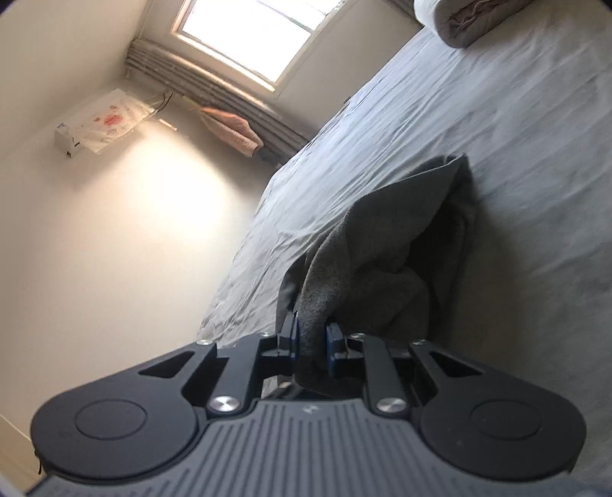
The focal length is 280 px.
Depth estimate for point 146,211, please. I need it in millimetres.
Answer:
About 1883 mm from the camera.
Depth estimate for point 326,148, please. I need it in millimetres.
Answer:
About 1056 mm from the camera.
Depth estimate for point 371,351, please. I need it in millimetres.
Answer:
About 88 mm from the camera.
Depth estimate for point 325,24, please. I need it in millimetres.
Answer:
About 1775 mm from the camera.
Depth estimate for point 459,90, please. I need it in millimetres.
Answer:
About 379 mm from the camera.
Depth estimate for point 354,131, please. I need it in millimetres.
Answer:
About 837 mm from the camera.
